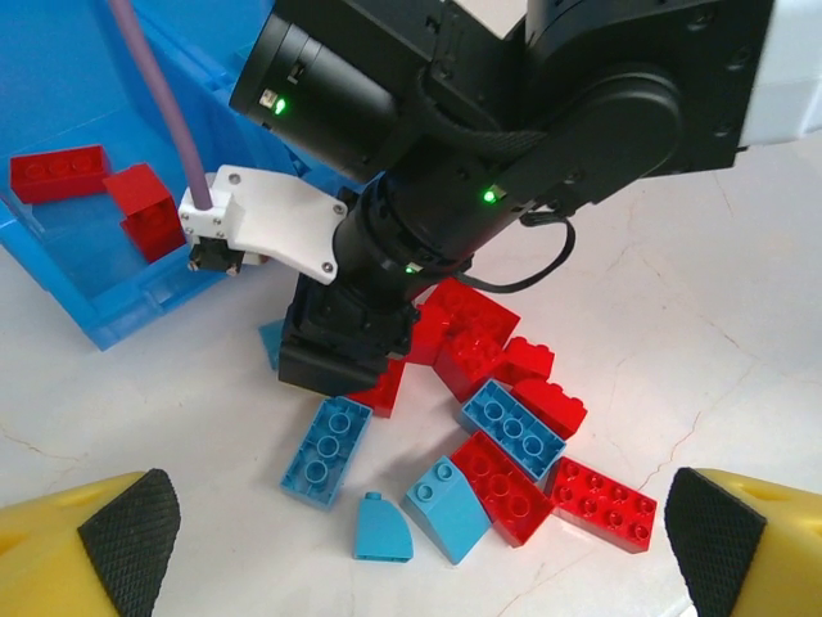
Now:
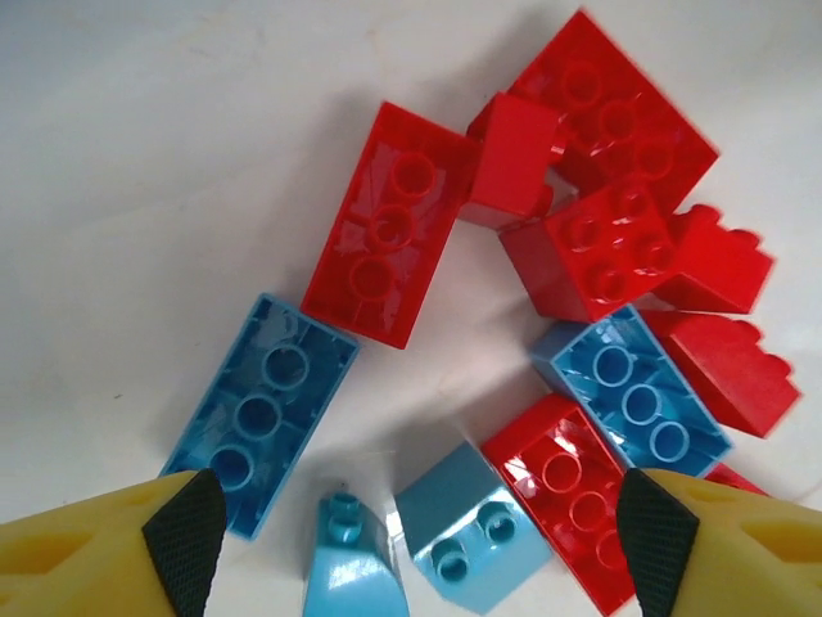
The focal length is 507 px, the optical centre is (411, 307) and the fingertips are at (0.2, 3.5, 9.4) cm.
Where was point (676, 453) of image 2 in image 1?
[538, 450]
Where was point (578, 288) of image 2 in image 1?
[463, 371]
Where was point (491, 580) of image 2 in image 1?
[445, 498]
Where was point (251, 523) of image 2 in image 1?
[327, 496]
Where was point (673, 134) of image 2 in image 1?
[498, 313]
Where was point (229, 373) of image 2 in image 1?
[314, 427]
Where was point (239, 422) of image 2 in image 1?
[319, 449]
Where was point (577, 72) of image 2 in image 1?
[452, 296]
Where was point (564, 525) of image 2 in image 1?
[488, 493]
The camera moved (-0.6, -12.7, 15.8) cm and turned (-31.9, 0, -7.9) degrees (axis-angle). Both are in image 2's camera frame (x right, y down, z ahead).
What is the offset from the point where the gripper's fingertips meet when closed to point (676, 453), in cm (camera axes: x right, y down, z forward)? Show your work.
In image 1: (538, 450)
Lens distortion: small
Without the rotation = (538, 450) rotated by (31.9, 0, 7.9) degrees = (536, 178)
Parallax in y = 178 - 453 = -275 px
Pixels from centre = 178 - 307 = -129 px
Depth = (focal length * move down - pixels from centre * move ahead) / parallax = (507 * (-12.7) - (-129) * 15.8) / (-275) = (-6438.9 - (-2038.2)) / (-275) = -4400.7 / (-275) = 16.0 cm
Right of the camera = (x - centre x) * depth / focal length = (676 - 411) * 16.0 / 507 = 8.4 cm
Down from the camera = (y - centre y) * depth / focal length = (453 - 307) * 16.0 / 507 = 4.6 cm
From the fingertips = (right, down, depth) - fingertips = (8.4, 4.6, 16.0) - (0.2, 3.5, 9.4) = (8.2, 1.1, 6.6) cm
Is that point where the fingertips would close? no
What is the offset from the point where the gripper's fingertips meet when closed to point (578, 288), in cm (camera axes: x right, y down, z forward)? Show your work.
In image 1: (463, 371)
Lens distortion: small
Without the rotation = (463, 371) rotated by (31.9, 0, 7.9) degrees = (479, 82)
Parallax in y = 82 - 288 = -206 px
Pixels from centre = 82 - 307 = -225 px
Depth = (focal length * move down - pixels from centre * move ahead) / parallax = (507 * (-12.7) - (-225) * 15.8) / (-206) = (-6438.9 - (-3555)) / (-206) = -2883.9 / (-206) = 14.0 cm
Right of the camera = (x - centre x) * depth / focal length = (578 - 411) * 14.0 / 507 = 4.6 cm
Down from the camera = (y - centre y) * depth / focal length = (288 - 307) * 14.0 / 507 = -0.5 cm
From the fingertips = (right, down, depth) - fingertips = (4.6, -0.5, 14.0) - (0.2, 3.5, 9.4) = (4.4, -4.0, 4.6) cm
Is that point where the fingertips would close? no
